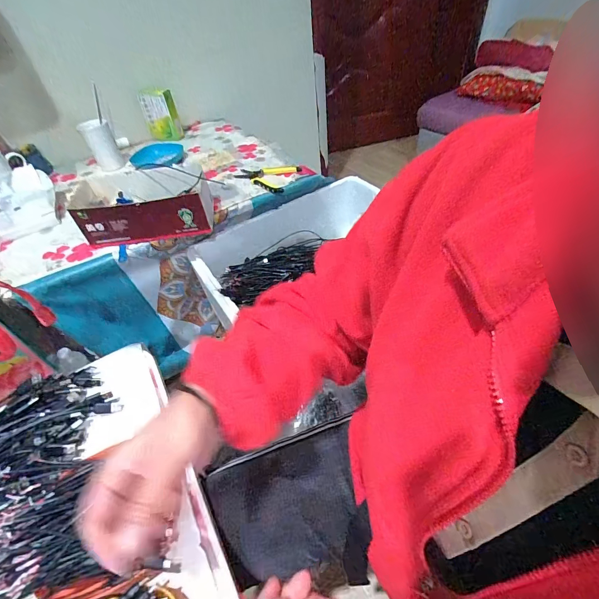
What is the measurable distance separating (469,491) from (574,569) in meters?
0.06

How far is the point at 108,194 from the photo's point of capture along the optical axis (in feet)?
2.34

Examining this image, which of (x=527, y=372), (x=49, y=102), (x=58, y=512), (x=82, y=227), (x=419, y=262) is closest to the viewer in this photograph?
(x=527, y=372)

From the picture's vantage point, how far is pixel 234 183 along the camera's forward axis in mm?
821

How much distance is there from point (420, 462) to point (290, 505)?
22.7 cm

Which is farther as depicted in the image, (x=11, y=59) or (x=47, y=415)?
(x=11, y=59)

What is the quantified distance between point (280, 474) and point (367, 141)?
80.36 inches

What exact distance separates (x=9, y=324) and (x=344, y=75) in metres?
1.61

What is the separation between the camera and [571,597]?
0.561 ft

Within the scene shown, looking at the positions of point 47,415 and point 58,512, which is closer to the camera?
point 58,512

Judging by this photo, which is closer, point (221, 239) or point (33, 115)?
point (221, 239)

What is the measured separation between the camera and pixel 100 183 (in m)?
0.70

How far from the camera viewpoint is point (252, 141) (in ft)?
3.30

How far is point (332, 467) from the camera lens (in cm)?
43.0

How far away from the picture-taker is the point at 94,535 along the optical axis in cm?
24.5

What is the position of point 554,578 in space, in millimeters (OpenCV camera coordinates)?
(141, 153, 180)

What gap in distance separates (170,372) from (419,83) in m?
1.83

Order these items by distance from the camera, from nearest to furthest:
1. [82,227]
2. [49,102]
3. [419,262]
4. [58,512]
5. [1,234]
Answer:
[419,262] → [58,512] → [82,227] → [1,234] → [49,102]

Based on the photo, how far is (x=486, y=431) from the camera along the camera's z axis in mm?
192

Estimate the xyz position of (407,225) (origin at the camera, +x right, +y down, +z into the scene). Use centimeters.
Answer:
(8.7, -5.9, 26.2)

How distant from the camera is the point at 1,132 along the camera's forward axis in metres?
0.89

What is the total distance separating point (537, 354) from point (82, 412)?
50.3cm

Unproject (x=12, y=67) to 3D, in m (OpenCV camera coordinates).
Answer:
(-0.684, -0.557, 0.798)
